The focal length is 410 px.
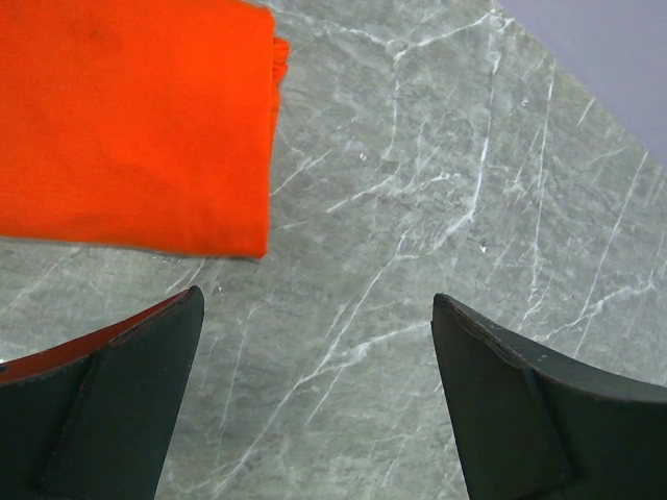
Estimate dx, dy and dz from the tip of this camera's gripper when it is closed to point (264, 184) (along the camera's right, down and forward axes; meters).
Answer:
(-0.045, -0.069, 0.159)

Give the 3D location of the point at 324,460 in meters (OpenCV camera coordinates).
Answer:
(-0.006, 0.182, 0.354)

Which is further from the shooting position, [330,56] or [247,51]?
[330,56]

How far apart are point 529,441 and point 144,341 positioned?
0.299 ft

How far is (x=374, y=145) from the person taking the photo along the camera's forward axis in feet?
1.288

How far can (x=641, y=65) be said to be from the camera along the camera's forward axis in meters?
0.507

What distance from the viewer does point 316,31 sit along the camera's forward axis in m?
0.368

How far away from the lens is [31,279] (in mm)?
263

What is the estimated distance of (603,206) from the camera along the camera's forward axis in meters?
0.568

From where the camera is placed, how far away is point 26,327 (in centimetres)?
26.1

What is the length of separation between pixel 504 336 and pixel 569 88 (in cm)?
57.5

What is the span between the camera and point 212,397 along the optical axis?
313 mm

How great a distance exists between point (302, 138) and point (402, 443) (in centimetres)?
30.2

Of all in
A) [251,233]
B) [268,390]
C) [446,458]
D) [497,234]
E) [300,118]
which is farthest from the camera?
[497,234]

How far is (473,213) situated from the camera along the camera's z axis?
44.9 centimetres

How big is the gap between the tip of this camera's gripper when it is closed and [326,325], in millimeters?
216

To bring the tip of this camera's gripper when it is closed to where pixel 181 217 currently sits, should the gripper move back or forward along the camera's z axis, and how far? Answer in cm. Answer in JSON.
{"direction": "forward", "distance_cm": 13.1}

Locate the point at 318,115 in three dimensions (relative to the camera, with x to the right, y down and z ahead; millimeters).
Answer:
(-12, -123, 366)

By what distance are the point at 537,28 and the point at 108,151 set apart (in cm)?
51.5

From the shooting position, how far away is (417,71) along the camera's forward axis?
42.1 cm

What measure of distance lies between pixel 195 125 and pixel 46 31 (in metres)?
0.100

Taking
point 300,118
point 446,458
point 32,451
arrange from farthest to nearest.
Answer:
point 446,458, point 300,118, point 32,451

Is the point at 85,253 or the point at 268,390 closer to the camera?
the point at 85,253

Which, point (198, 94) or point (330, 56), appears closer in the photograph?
point (198, 94)

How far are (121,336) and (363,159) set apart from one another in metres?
0.318

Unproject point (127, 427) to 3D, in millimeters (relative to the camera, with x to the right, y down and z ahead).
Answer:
(-49, 42, 97)

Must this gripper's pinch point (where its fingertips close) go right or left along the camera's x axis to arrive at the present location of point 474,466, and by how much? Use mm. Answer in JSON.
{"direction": "right", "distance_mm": 43}
